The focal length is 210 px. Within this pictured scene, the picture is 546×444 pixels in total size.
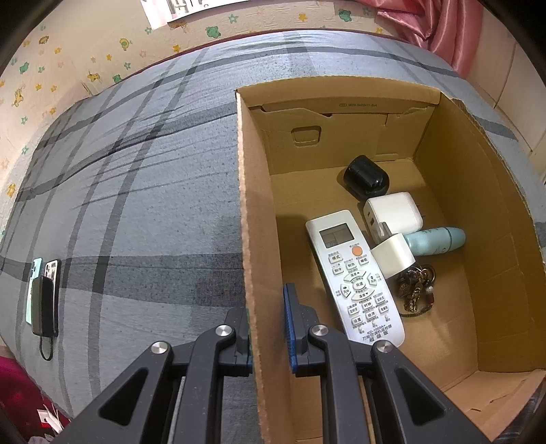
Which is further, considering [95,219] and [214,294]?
[95,219]

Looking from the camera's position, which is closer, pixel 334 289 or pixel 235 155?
pixel 334 289

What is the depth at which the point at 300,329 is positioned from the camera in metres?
0.081

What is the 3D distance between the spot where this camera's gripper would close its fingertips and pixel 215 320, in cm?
8.4

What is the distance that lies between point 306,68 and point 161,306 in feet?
1.709

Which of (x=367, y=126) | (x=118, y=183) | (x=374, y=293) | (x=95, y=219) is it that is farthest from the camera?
(x=118, y=183)

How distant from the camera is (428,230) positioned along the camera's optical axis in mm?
160

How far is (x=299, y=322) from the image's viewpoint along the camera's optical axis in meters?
0.086

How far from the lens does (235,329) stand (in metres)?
0.082

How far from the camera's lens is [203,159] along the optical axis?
27.5cm

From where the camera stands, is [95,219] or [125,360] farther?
[95,219]

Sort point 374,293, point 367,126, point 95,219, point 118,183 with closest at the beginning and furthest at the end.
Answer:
point 374,293, point 367,126, point 95,219, point 118,183

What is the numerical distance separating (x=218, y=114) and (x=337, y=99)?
246 mm

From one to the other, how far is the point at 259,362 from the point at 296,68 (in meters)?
0.525

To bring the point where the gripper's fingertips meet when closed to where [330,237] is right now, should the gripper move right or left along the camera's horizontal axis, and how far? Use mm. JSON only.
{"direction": "right", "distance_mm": 55}

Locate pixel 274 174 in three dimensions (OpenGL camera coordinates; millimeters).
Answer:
(6, 72, -239)

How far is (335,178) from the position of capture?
0.226 meters

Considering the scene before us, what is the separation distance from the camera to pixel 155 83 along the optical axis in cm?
46.1

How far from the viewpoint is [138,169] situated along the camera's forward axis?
0.971 ft

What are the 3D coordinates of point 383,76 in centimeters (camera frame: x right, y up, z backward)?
(26.7, 37.3, -32.8)

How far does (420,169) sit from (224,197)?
10.07 inches

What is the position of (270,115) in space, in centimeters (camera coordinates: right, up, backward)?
(0.1, 10.9, -16.8)

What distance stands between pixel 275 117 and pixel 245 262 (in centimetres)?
14.9

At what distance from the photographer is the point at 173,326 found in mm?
182

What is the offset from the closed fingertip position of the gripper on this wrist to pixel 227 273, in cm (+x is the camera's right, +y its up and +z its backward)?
(-4.1, -0.1, -6.9)

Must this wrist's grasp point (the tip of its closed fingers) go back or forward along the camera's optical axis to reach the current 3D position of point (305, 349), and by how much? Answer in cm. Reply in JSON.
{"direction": "back", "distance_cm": 5.7}

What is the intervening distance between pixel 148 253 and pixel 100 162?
32.3 centimetres
